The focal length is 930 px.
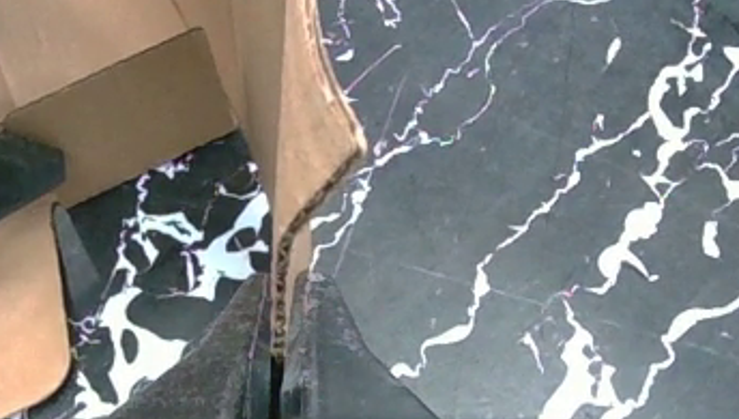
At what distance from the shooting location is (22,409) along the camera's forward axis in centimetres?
24.2

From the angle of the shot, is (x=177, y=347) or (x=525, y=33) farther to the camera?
(x=525, y=33)

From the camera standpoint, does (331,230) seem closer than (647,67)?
Yes

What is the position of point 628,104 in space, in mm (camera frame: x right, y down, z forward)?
(80, -33, 291)

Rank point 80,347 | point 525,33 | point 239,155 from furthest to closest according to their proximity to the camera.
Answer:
1. point 525,33
2. point 239,155
3. point 80,347

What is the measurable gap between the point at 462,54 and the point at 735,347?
118mm

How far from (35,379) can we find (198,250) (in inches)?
2.19

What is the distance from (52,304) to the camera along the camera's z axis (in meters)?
0.26

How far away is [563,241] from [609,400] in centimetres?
4.7

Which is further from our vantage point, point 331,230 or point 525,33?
point 525,33

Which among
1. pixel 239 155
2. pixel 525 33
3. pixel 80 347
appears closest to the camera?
pixel 80 347

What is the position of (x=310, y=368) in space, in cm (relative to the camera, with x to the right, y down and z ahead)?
(-0.6, 1.7, 10.0)

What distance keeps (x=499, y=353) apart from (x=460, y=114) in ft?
0.25

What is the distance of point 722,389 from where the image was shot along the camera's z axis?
25.1 centimetres

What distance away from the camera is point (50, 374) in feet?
0.81

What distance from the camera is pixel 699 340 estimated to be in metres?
0.26

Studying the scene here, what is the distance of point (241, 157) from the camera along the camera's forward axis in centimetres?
27.8

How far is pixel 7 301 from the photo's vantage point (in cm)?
25.4

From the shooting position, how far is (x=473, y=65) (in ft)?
0.97

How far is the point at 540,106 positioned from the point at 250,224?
9.7cm

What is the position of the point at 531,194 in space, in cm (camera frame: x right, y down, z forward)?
(4.7, -0.5, 27.6)

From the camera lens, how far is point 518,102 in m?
0.29

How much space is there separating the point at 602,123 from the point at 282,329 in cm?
19.3
